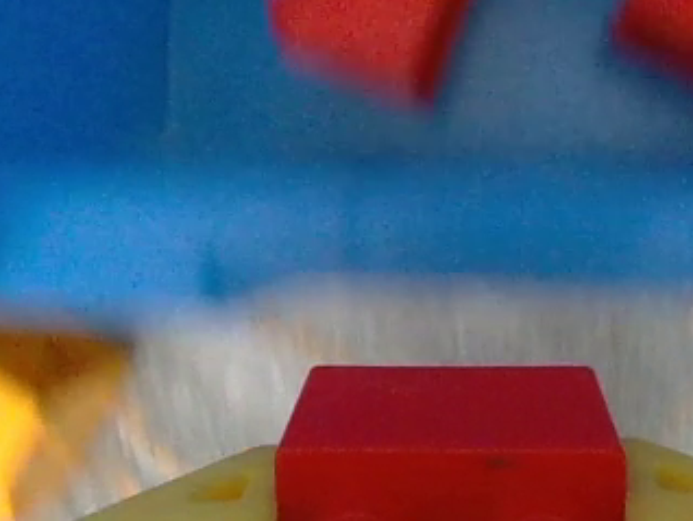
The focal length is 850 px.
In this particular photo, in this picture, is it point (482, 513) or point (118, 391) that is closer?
point (482, 513)

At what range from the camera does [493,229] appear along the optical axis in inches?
3.57

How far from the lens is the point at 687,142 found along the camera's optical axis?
0.14 metres

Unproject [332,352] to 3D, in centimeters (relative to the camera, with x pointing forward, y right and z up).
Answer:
(15.3, -0.2, -1.6)

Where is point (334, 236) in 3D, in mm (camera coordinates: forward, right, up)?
(94, -1, 3)

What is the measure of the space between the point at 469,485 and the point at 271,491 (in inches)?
0.84

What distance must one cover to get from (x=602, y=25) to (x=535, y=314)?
0.167 ft

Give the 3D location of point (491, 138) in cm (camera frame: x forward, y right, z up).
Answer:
(14.2, 2.5, 2.1)

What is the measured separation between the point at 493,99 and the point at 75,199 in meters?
0.07

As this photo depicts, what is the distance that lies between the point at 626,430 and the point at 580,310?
0.02 meters

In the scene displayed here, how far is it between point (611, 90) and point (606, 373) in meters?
0.05

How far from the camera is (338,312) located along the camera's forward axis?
152 mm

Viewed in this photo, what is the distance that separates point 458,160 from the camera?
0.472 ft

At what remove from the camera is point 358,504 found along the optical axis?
0.07 metres

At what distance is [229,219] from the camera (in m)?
0.10

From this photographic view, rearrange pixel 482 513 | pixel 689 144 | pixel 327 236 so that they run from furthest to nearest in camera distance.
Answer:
1. pixel 689 144
2. pixel 327 236
3. pixel 482 513

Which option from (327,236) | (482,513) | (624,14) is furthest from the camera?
(624,14)

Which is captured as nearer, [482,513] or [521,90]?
[482,513]

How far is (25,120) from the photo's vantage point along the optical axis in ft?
0.36

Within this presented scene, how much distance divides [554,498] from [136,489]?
0.11 m

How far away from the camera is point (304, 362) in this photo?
6.09 inches

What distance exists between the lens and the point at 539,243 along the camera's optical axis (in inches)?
3.54

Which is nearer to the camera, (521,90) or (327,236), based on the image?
(327,236)
